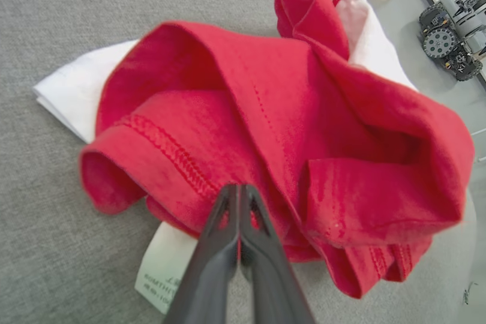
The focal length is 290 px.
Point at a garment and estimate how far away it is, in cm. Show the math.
Position in the image: (302, 128)
Endpoints: (206, 24), (345, 294)
Apparent size = √((345 − 206)² + (294 − 24)²) = 304 px
True size ≈ 13.3 cm
Distance = focal length × true size / apparent size = 290 × 13.3 / 304 = 12.7 cm
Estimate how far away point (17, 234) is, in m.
0.099
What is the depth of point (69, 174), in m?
0.116
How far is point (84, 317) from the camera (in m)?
0.102
